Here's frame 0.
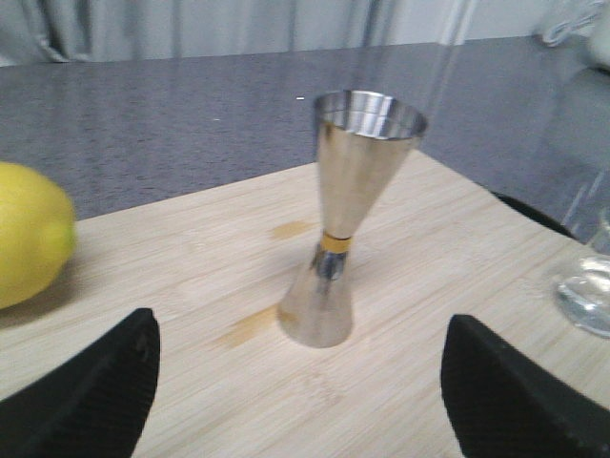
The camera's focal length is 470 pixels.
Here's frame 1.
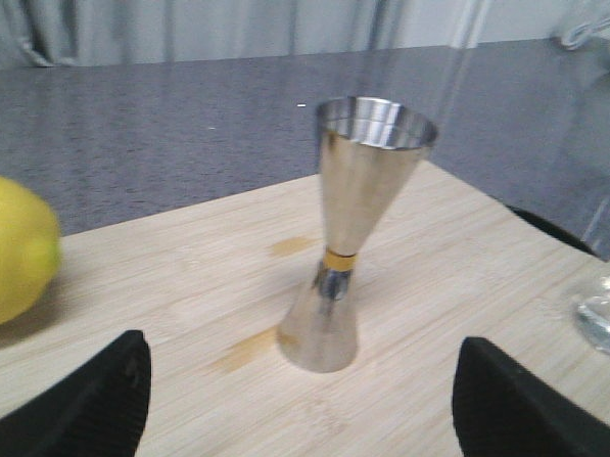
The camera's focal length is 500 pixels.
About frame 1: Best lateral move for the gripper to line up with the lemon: left.
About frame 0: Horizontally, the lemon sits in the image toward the left.
